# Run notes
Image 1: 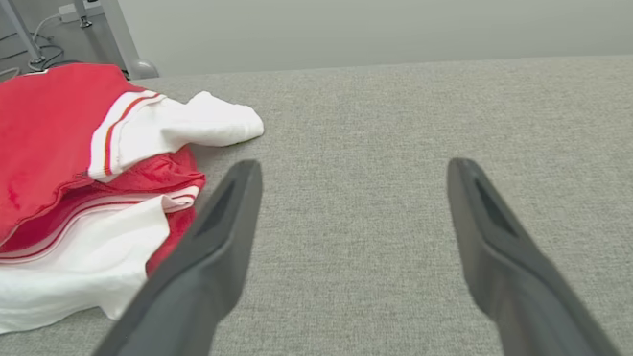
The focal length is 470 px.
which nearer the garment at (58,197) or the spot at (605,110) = garment at (58,197)
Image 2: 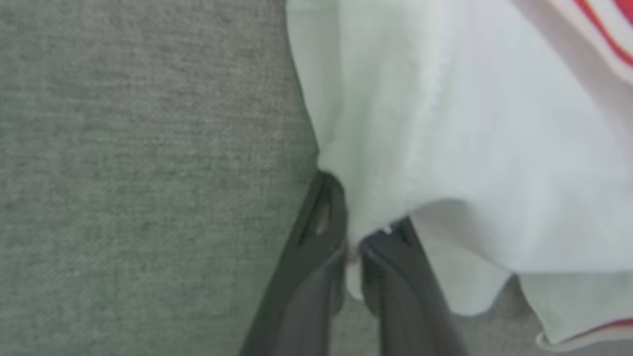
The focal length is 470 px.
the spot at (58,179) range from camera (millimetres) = 87
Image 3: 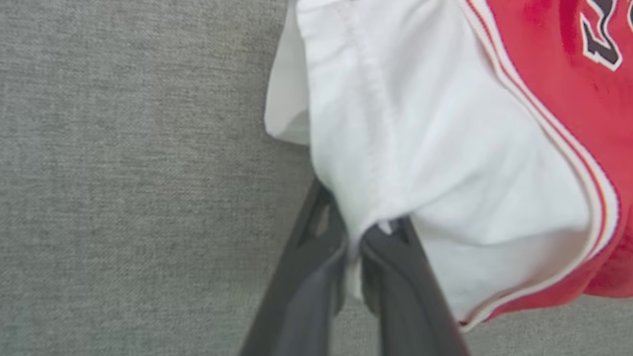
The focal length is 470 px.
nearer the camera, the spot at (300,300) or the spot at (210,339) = spot at (300,300)
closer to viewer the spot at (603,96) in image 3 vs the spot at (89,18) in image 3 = spot at (89,18) in image 3
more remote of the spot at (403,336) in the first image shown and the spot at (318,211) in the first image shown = spot at (318,211) in the first image shown
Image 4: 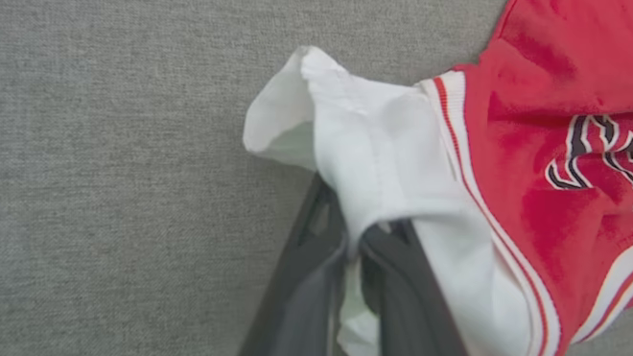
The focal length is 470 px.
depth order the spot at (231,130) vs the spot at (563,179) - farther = spot at (563,179)
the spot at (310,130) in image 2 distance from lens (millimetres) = 101
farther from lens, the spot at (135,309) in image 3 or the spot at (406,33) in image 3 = spot at (135,309) in image 3
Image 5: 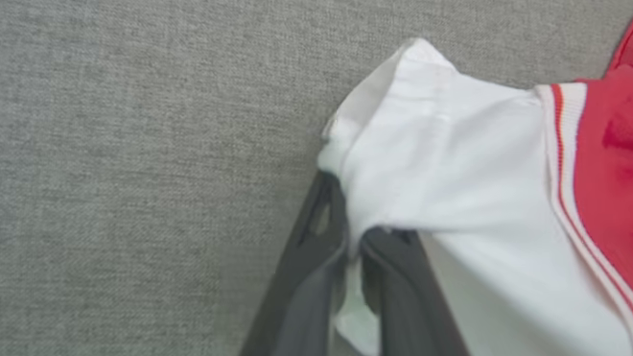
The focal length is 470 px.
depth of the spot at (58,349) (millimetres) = 132
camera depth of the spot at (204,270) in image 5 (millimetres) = 145
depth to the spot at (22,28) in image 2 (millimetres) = 78
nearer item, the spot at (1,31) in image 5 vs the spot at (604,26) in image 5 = spot at (1,31) in image 5
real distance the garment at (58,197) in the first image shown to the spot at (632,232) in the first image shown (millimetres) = 324
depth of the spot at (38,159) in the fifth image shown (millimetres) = 134
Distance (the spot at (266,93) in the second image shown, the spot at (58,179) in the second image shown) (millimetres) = 42
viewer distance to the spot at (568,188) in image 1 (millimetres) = 291
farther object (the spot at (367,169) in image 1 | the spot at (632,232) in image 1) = spot at (367,169) in image 1
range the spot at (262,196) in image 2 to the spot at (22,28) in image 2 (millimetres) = 53
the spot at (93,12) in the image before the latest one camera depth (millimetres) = 174
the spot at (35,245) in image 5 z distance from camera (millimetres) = 132
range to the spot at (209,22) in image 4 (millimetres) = 188
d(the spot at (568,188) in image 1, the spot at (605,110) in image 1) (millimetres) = 105
